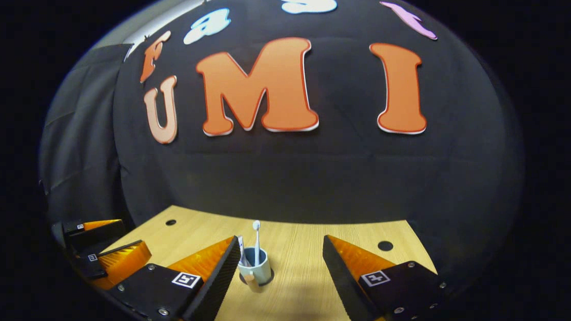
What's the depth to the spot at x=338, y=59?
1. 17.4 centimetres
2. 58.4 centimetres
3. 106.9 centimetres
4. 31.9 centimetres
4
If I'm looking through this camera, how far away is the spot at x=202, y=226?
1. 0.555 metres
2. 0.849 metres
1
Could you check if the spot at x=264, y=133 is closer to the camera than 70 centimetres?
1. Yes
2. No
1
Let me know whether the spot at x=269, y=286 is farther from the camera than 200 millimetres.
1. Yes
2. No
1
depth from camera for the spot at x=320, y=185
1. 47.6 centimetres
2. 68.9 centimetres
1
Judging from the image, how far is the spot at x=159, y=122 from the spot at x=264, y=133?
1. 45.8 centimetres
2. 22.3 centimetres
1
